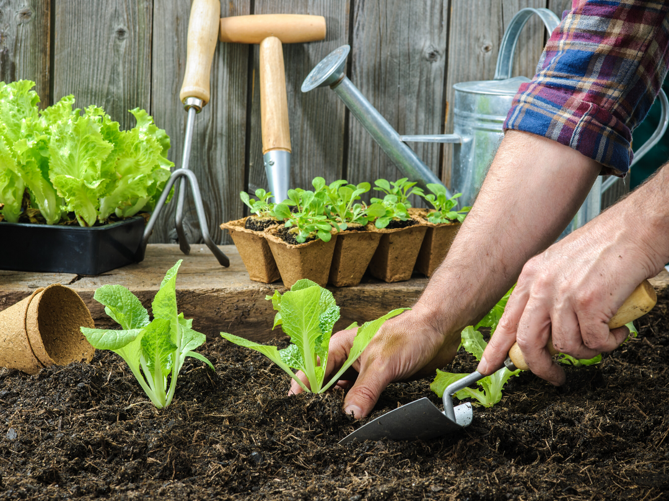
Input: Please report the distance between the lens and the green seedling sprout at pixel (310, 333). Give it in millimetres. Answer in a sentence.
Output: The camera sees the green seedling sprout at pixel (310, 333) at a depth of 587 mm.
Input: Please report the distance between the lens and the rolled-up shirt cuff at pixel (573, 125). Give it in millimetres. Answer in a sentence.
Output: The camera sees the rolled-up shirt cuff at pixel (573, 125) at a depth of 586 mm.
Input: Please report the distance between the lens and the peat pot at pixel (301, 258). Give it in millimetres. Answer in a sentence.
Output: The camera sees the peat pot at pixel (301, 258) at a depth of 712 mm.
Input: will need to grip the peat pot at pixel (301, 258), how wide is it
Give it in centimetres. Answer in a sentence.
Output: A grasp on the peat pot at pixel (301, 258) requires a jaw opening of about 6.0 cm.
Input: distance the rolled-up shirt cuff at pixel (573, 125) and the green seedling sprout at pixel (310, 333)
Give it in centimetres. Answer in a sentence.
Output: distance from the rolled-up shirt cuff at pixel (573, 125) to the green seedling sprout at pixel (310, 333) is roughly 25.9 cm
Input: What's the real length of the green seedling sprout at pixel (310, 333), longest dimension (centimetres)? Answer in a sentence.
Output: The length of the green seedling sprout at pixel (310, 333) is about 14.4 cm.
